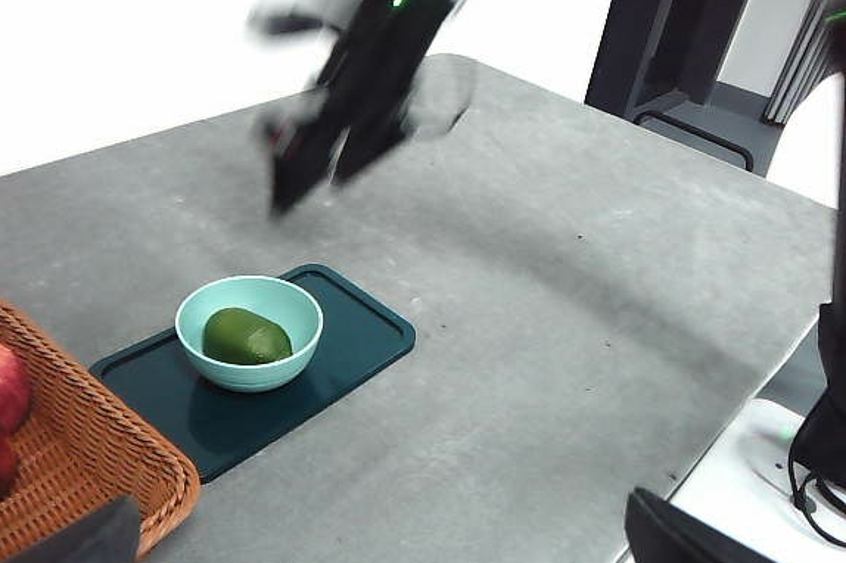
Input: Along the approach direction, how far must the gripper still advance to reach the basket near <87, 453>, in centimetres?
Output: Still 33.1 cm.
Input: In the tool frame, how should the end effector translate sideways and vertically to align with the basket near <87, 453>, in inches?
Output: It's 8.7 in left and 6.8 in down.
